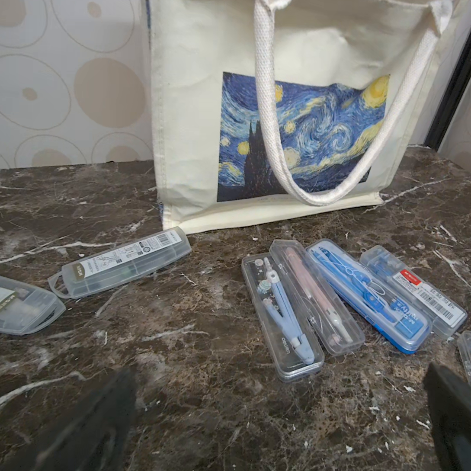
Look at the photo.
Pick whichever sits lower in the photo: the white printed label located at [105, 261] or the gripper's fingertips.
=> In the photo, the gripper's fingertips appear lower than the white printed label located at [105, 261].
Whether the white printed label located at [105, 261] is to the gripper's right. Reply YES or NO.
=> NO
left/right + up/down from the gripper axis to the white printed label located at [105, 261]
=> Move 18.7 centimetres to the left and 9.2 centimetres down.
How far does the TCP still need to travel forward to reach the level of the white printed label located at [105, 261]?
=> Close to 19.7 centimetres.
